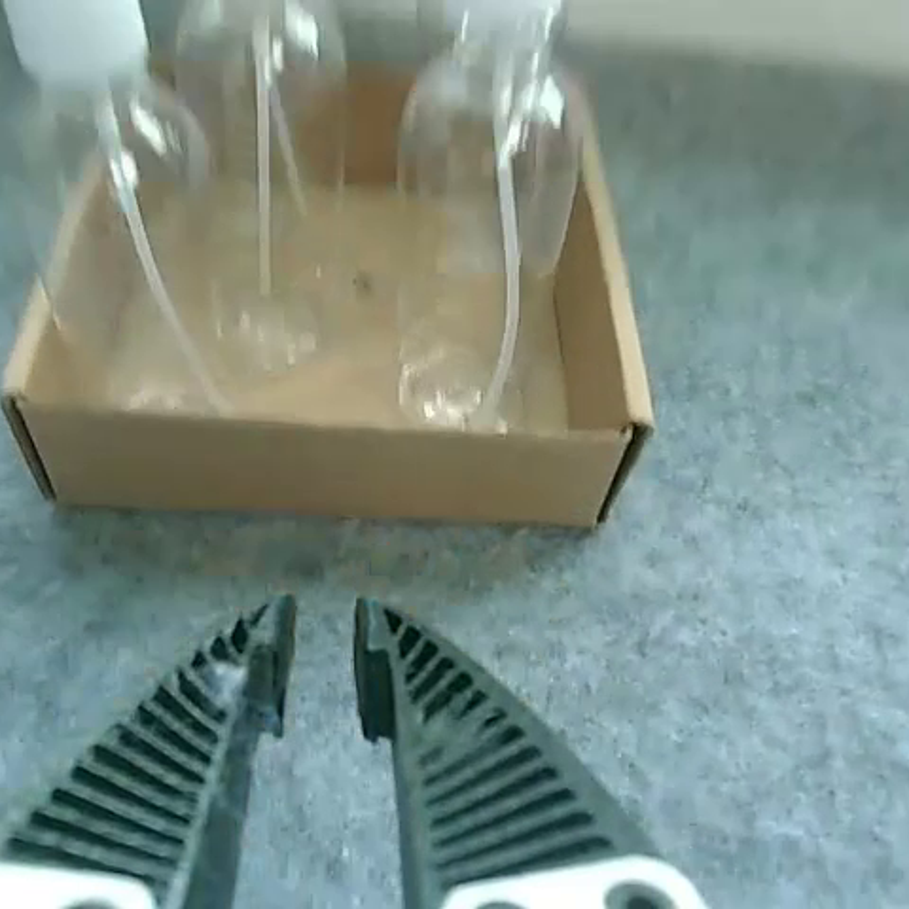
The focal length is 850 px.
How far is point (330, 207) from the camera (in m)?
0.31
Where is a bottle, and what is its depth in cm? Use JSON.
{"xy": [489, 228], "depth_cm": 30.5}
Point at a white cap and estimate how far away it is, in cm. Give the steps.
Pixel: (72, 42)
Opposite edges: (14, 43), (146, 43)
Apparent size = 146 − 14 = 132 px
Actual size ≈ 2.2 cm
Distance from the camera = focal length × actual size ÷ apparent size = 850 × 2.2 ÷ 132 = 14.2 cm
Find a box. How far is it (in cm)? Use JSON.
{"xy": [320, 449], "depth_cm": 20.5}
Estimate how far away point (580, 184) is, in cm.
26.3
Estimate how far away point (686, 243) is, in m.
0.31
